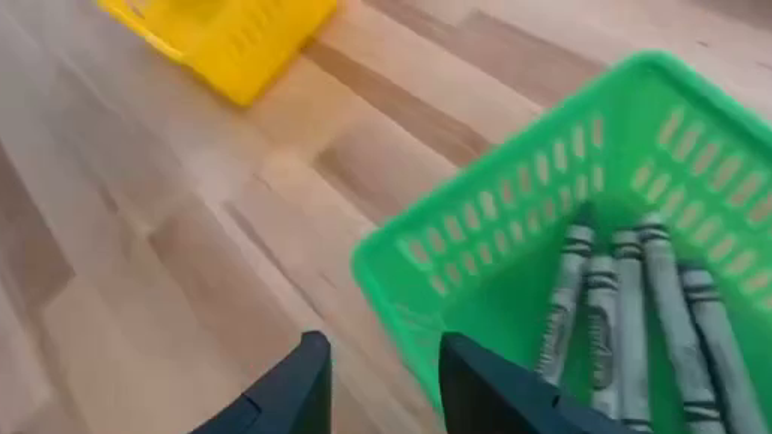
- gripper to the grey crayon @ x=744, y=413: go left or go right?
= right
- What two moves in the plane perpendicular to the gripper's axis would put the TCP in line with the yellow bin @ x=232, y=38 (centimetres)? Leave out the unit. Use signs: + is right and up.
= [-6.4, 7.7]
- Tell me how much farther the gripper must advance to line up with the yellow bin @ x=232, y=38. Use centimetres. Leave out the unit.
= 15.3
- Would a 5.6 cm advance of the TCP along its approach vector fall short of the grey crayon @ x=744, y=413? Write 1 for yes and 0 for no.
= 0
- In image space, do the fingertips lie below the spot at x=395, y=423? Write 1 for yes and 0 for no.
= 0
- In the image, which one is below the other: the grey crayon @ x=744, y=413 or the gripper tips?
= the grey crayon @ x=744, y=413
